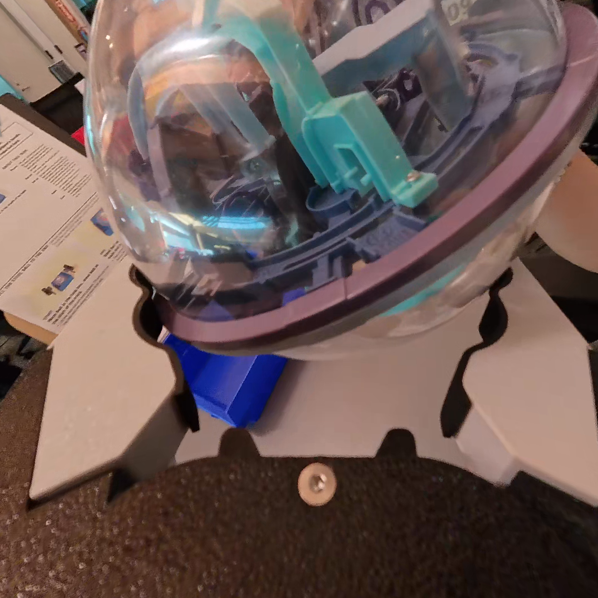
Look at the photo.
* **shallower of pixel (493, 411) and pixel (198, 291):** pixel (493, 411)
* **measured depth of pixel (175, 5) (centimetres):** 7.4
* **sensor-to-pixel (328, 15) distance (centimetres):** 6.7
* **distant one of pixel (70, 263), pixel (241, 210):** pixel (70, 263)
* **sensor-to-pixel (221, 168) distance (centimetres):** 7.8
